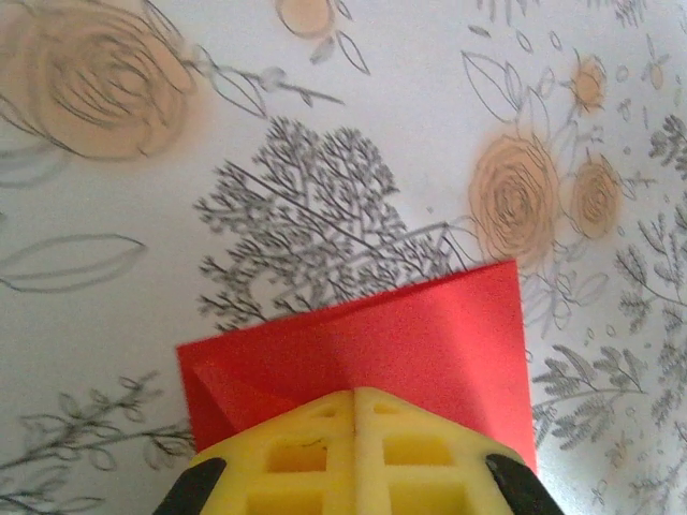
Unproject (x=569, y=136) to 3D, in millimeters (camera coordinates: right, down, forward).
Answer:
(72, -40, 135)

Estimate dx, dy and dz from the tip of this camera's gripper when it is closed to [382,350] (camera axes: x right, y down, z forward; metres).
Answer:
(0.007, -0.012, 0.006)

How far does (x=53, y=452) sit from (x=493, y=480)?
69 mm

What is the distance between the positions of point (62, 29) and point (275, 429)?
0.075m

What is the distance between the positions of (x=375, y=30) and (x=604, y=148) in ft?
0.325

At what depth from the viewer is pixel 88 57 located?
0.068m

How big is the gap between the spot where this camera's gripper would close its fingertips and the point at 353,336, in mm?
17

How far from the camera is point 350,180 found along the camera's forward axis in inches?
3.71

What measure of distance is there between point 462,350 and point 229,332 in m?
0.063

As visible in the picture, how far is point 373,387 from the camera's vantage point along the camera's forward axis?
8.9 centimetres

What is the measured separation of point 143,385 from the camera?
0.074m

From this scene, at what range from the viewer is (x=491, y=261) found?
11.8 cm

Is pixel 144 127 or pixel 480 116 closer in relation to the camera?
pixel 144 127

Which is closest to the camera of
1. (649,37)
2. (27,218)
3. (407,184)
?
(27,218)

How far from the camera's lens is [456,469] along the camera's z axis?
0.060m

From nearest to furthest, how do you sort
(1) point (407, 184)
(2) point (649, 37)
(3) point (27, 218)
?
(3) point (27, 218) < (1) point (407, 184) < (2) point (649, 37)

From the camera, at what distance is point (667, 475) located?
0.179m

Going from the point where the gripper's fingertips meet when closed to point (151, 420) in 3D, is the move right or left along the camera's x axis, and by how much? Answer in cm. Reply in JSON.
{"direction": "left", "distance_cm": 3.7}

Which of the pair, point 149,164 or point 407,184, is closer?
point 149,164

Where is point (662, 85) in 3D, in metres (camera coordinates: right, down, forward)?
(0.126, -0.069, 0.166)

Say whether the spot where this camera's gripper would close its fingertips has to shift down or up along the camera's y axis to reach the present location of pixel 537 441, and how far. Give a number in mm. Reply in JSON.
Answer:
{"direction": "down", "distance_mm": 24}

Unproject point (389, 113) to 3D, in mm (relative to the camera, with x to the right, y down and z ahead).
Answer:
(10, -34, 99)

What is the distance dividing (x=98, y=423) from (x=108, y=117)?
0.171ft

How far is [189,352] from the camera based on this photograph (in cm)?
7.8

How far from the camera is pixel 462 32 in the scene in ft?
0.361

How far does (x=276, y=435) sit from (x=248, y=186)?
4.7cm

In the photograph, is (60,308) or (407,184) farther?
(407,184)
